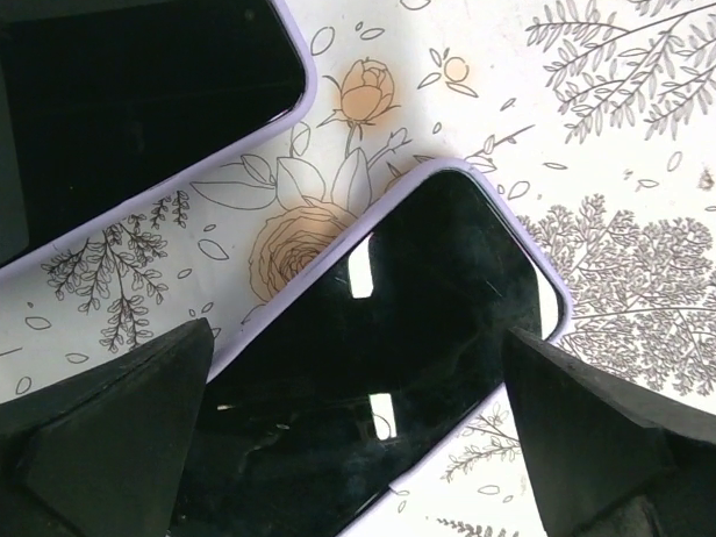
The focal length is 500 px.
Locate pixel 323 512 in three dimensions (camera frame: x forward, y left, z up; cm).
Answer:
(16.9, 1.2, -8.3)

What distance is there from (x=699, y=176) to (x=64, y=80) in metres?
0.205

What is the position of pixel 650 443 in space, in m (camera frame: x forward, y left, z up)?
(0.072, -0.043, -0.026)

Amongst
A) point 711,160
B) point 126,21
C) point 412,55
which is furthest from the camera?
point 711,160

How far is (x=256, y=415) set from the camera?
157mm

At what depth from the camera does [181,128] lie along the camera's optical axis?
0.136m

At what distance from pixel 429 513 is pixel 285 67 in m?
0.160

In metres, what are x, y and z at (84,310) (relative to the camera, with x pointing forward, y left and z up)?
(0.151, 0.083, -0.013)

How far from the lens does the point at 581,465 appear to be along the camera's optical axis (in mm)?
95

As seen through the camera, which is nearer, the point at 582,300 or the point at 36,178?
the point at 36,178

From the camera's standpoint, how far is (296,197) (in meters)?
0.156

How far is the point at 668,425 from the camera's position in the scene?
75mm

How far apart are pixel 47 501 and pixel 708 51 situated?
22.1cm

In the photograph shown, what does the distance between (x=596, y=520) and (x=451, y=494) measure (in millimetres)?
104

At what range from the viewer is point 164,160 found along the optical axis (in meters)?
0.137

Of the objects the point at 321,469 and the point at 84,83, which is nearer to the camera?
the point at 84,83

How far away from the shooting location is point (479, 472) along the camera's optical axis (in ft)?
0.606

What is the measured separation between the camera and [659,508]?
0.229 feet

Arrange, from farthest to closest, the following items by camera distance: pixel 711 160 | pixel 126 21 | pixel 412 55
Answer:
pixel 711 160 → pixel 412 55 → pixel 126 21

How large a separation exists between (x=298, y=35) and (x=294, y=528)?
0.155 metres

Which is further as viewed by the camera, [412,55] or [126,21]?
[412,55]

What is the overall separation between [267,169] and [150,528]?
100 millimetres

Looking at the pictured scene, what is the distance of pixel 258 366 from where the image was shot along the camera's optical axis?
0.505ft
